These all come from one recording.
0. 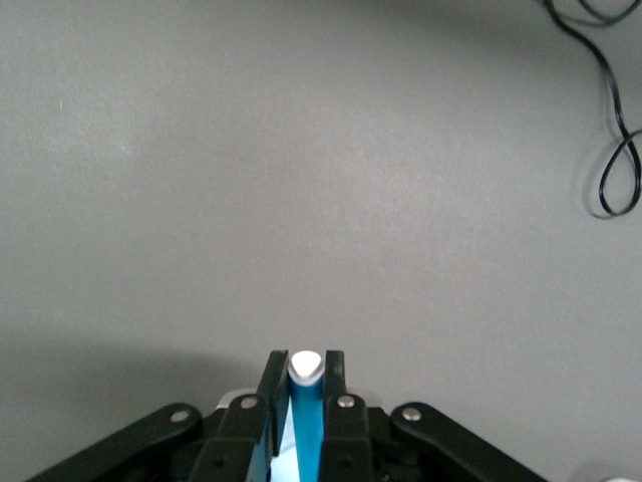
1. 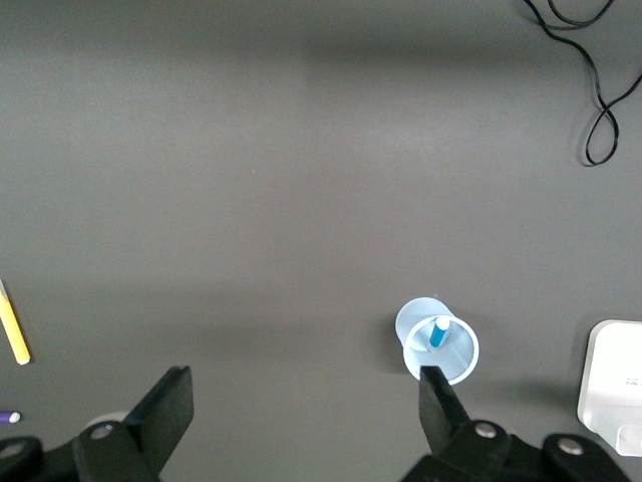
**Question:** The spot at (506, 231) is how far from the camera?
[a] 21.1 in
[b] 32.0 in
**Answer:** a

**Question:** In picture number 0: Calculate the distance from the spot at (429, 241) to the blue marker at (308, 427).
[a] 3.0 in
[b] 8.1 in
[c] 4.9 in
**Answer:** b

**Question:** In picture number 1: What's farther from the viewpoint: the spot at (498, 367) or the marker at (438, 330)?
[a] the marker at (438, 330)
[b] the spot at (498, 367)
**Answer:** b

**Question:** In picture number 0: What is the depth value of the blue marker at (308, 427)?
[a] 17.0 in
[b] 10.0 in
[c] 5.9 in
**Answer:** c

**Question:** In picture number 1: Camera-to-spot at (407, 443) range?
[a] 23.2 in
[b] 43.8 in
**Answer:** a

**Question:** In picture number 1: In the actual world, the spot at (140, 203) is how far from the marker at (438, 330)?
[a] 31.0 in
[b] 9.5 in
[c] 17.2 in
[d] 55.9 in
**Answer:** c

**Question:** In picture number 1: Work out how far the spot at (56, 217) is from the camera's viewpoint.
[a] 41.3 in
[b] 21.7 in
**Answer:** b

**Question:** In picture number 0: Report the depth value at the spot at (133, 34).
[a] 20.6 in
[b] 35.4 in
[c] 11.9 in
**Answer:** c

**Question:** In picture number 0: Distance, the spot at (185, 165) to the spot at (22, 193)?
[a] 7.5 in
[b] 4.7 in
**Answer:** b

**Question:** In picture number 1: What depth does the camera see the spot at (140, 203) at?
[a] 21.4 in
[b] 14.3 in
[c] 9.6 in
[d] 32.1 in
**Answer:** a

